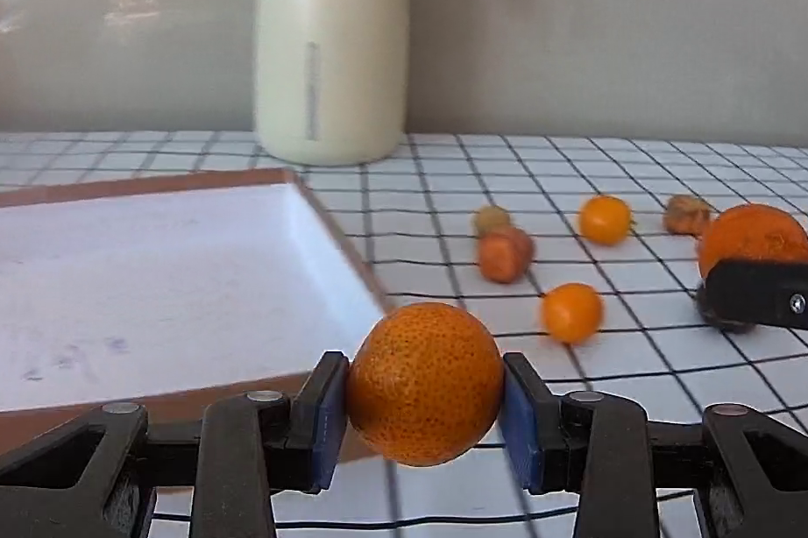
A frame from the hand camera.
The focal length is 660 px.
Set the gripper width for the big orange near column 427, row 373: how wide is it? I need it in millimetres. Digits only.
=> 32
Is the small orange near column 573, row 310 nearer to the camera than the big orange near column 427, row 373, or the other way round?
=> big orange
